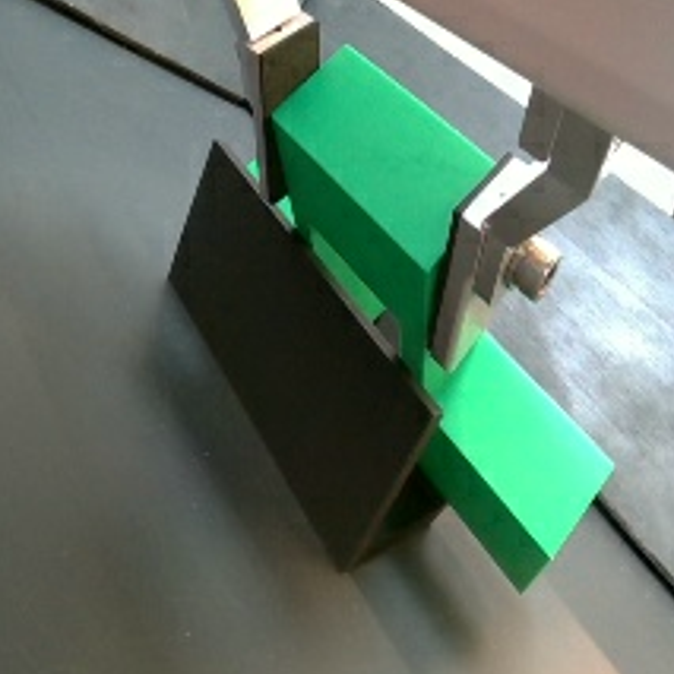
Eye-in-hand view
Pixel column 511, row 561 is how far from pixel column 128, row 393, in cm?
12.5 cm.
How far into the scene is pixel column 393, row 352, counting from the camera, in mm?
142 mm.
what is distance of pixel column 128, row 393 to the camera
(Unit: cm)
14.8 cm.
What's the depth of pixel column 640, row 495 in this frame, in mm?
311 mm.
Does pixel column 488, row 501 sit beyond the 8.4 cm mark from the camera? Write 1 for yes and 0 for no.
1
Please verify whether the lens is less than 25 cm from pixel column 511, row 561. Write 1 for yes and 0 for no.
1
